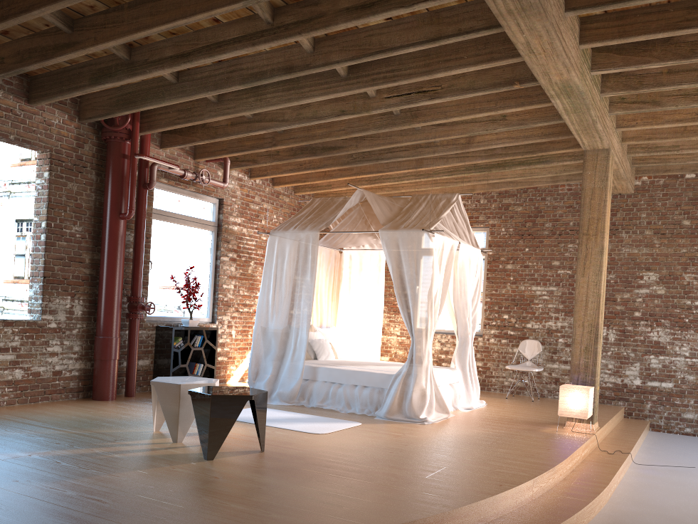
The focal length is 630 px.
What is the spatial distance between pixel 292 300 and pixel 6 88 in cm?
368

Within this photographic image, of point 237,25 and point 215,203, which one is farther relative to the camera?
point 215,203

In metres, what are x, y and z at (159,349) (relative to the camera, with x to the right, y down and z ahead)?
(-2.41, 1.13, 8.06)

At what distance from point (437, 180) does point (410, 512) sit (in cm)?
717

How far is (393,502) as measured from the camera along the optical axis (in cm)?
373

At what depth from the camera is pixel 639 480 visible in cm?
579

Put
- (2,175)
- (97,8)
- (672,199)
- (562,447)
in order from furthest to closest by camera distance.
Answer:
(2,175), (672,199), (562,447), (97,8)

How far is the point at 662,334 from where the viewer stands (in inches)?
345

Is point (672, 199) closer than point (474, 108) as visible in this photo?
No

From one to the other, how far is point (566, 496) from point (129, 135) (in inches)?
233

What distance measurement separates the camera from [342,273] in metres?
9.59

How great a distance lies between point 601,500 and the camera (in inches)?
188

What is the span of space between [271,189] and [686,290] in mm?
6390

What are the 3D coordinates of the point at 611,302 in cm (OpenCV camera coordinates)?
(391, 59, 917)

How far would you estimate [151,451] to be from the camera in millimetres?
4806

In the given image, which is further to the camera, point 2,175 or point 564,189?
point 2,175

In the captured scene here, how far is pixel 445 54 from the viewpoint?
5709 millimetres

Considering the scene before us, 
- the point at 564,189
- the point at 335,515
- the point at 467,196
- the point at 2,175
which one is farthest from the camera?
the point at 2,175

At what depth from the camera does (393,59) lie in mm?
5969

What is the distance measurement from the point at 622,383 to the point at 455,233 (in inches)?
135

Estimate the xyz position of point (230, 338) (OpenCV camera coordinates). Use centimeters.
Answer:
(-176, 114, 938)

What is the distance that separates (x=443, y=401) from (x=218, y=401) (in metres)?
3.21

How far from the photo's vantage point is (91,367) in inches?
287
